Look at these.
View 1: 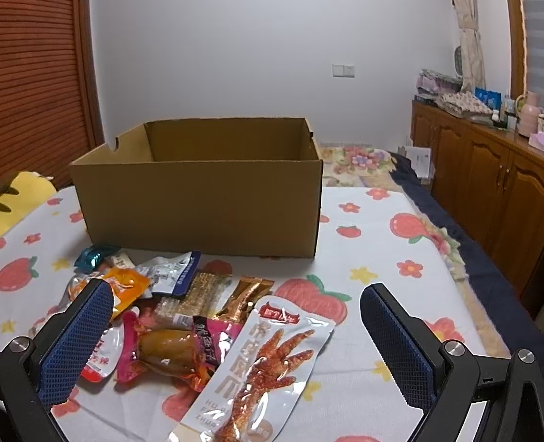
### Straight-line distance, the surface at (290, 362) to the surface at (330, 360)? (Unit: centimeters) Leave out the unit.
4.0

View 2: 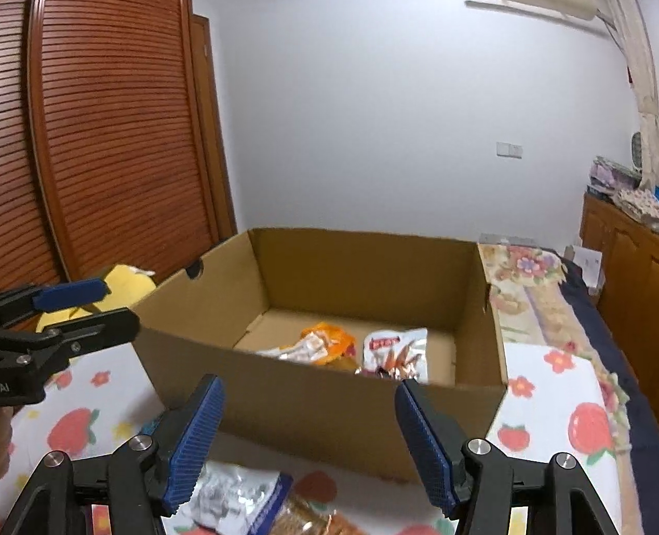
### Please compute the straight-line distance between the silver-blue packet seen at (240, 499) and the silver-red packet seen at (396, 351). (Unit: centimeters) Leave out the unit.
22.1

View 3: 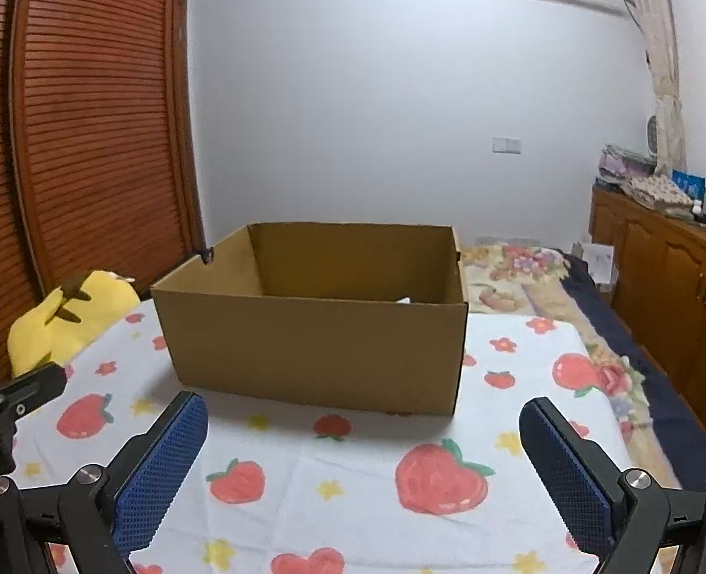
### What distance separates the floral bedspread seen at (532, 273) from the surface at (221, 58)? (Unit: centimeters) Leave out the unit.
216.0

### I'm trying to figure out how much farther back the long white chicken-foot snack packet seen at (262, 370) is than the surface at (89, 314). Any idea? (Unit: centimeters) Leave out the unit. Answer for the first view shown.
12.5

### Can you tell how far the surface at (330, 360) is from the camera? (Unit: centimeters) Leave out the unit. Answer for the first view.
23.1

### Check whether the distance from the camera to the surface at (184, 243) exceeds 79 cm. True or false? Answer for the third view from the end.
False

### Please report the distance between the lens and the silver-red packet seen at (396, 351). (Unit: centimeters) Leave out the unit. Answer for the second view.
33.5

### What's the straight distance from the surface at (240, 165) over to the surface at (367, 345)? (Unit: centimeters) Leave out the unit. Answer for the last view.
223.0

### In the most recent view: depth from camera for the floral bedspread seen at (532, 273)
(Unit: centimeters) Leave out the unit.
128.2

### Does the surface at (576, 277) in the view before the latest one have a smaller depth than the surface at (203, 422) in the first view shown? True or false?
False

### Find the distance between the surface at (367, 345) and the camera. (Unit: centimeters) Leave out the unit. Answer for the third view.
31.5

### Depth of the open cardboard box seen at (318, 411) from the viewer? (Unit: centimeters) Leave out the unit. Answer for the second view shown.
19.5

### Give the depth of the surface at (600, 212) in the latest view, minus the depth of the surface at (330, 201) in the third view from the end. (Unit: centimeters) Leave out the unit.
136.9

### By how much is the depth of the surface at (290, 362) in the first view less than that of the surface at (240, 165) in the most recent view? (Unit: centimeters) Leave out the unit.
203.5

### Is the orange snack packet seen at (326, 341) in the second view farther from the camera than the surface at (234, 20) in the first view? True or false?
False

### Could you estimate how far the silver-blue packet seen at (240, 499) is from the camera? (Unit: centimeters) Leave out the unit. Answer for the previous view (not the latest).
17.7

